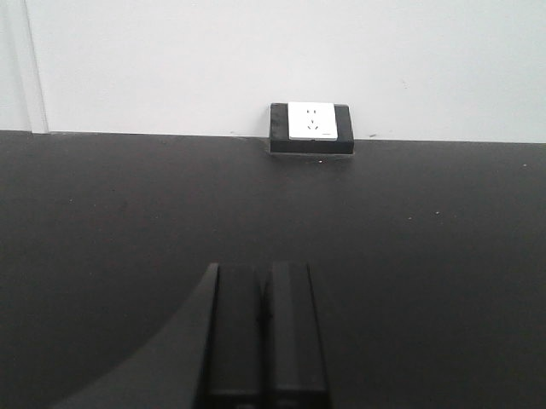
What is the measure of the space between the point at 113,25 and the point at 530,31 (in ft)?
2.376

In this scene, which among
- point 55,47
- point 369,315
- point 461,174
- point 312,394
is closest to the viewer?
point 312,394

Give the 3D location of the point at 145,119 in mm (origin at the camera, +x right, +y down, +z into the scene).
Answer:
(-219, -125, 796)

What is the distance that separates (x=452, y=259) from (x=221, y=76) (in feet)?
1.656

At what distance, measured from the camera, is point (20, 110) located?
77.4 centimetres

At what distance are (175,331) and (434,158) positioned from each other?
0.722 metres

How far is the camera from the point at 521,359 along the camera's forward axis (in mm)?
321

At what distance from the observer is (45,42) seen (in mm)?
732

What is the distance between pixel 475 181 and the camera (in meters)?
0.643

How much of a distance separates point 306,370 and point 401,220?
0.473 m

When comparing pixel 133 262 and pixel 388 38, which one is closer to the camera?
pixel 133 262

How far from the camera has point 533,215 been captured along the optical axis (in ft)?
1.787

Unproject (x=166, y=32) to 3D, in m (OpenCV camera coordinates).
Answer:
(-0.163, -0.265, 0.732)

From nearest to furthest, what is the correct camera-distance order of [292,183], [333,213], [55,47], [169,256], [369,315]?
[369,315]
[169,256]
[333,213]
[292,183]
[55,47]

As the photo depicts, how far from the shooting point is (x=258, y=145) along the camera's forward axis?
2.515ft

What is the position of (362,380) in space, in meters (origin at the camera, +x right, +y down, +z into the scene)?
(0.018, 0.036, 0.077)

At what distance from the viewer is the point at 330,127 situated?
2.442ft

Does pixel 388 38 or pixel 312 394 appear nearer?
pixel 312 394

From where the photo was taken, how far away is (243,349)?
0.280 ft

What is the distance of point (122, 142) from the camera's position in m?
0.758

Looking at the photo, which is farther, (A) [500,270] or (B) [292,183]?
(B) [292,183]

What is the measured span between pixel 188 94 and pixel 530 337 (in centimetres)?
63.2

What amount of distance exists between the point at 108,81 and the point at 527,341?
28.34 inches
